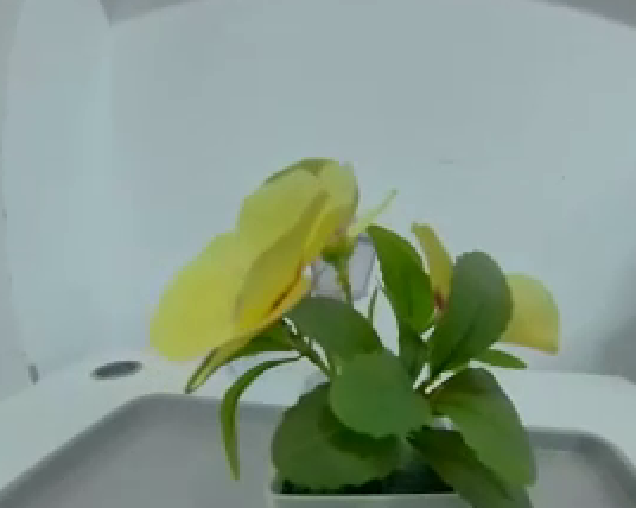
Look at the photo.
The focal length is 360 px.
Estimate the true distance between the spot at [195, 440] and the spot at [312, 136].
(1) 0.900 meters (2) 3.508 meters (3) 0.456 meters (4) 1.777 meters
(3) 0.456 meters
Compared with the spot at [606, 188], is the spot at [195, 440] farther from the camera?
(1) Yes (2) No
(2) No
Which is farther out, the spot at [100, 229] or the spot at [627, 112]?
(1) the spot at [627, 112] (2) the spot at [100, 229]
(2) the spot at [100, 229]
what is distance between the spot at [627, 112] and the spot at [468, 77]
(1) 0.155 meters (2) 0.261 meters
(2) 0.261 meters
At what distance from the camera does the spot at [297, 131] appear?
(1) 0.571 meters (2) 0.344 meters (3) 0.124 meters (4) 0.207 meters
(1) 0.571 meters
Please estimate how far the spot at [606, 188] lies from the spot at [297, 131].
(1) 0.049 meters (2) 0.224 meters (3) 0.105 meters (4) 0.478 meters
(4) 0.478 meters
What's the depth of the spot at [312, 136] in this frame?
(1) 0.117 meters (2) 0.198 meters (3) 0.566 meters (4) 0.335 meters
(3) 0.566 meters
